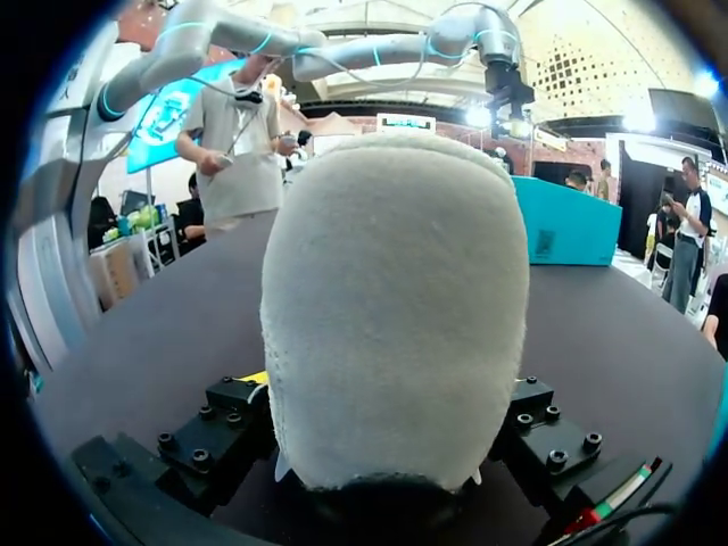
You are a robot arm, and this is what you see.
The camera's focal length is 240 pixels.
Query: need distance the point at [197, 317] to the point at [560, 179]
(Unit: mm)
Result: Roughly 6258 mm.
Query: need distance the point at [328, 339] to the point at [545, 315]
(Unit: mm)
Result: Roughly 243 mm.
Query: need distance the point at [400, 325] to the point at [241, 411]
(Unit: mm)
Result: Roughly 62 mm.
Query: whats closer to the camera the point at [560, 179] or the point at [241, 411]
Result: The point at [241, 411].
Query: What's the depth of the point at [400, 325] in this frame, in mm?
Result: Roughly 45 mm.
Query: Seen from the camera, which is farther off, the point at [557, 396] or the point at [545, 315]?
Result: The point at [545, 315].
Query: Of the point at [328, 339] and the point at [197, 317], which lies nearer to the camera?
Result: The point at [328, 339].
